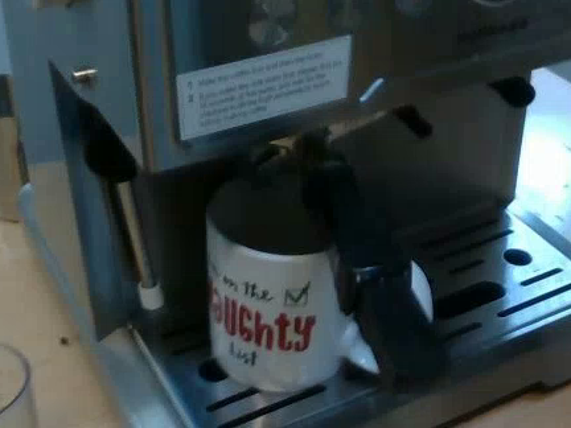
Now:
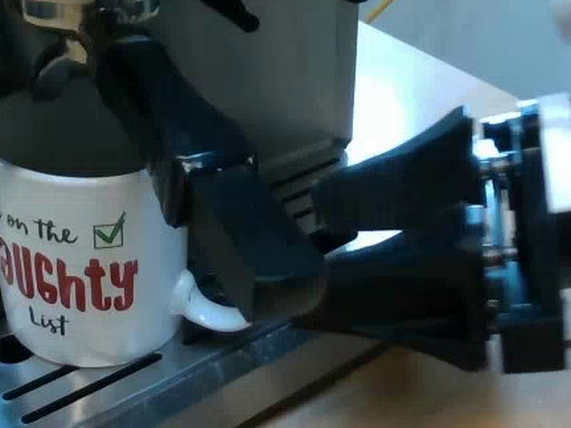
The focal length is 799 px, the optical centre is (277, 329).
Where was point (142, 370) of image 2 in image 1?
[309, 398]
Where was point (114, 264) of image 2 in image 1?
[297, 318]
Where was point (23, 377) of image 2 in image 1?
[220, 394]
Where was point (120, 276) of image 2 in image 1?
[301, 327]
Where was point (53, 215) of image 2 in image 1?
[257, 280]
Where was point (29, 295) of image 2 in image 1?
[232, 333]
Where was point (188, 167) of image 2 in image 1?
[359, 277]
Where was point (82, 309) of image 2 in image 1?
[270, 348]
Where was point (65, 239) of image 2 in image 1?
[264, 297]
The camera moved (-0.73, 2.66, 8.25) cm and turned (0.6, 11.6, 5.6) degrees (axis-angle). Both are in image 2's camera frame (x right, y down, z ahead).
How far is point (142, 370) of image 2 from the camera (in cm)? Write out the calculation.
Same point in image 1: (309, 398)
Lens distortion: small
Without the rotation = (309, 398) rotated by (-0.6, -11.6, -5.6) degrees = (153, 412)
Parallax in y = 412 - 370 = 42 px
Pixels from centre = 412 - 329 = 83 px
Depth = (focal length × move down - pixels from centre × move ahead) / parallax = (799 × 2.66 - 83 × 8.25) / 42 = (2125.34 - 684.75) / 42 = 1440.59 / 42 = 34.3 cm
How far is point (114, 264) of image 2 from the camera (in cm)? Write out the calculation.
Same point in image 1: (297, 318)
Lens distortion: small
Without the rotation = (297, 318) rotated by (-0.6, -11.6, -5.6) degrees = (133, 332)
Parallax in y = 332 - 264 = 68 px
Pixels from centre = 332 - 329 = 3 px
Depth = (focal length × move down - pixels from centre × move ahead) / parallax = (799 × 2.66 - 3 × 8.25) / 68 = (2125.34 - 24.75) / 68 = 2100.59 / 68 = 30.9 cm
